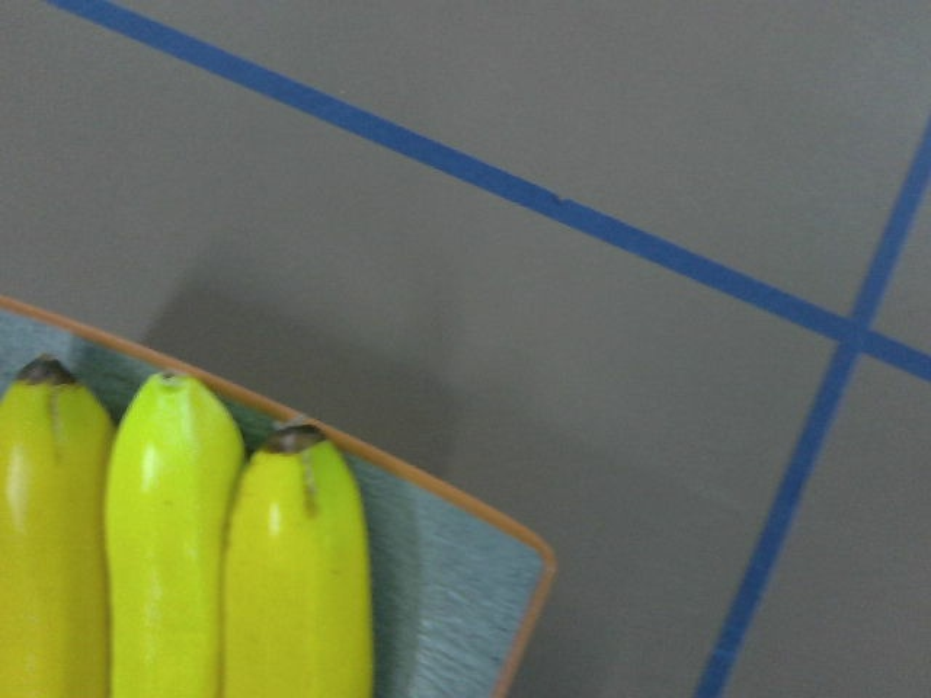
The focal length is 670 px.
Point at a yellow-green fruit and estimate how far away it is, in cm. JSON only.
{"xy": [176, 461], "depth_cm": 18.5}
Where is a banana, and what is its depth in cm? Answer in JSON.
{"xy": [296, 582], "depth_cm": 18.6}
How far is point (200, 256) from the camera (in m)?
0.267
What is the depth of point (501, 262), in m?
0.272
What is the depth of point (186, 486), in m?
0.185
